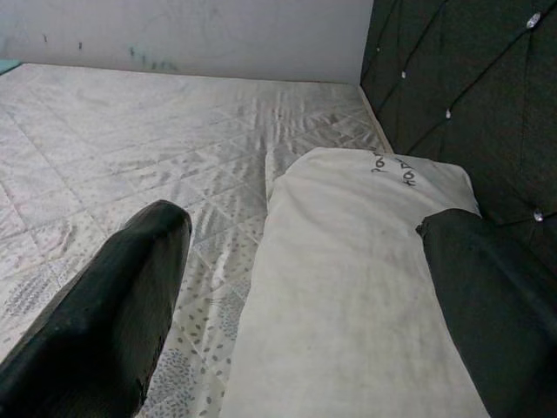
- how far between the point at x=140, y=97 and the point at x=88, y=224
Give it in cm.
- ~62.0 centimeters
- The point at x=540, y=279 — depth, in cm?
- ~6.6 centimeters
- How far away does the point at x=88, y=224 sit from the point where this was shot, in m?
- ~0.657 meters
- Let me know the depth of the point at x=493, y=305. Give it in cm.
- ~7.2 centimeters
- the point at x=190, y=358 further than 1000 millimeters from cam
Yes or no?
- No
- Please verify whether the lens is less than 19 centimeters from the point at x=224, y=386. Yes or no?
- No
